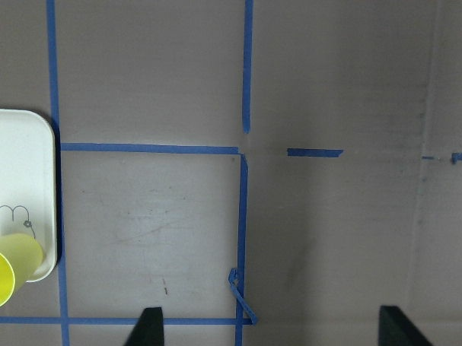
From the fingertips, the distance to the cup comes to 38 cm.
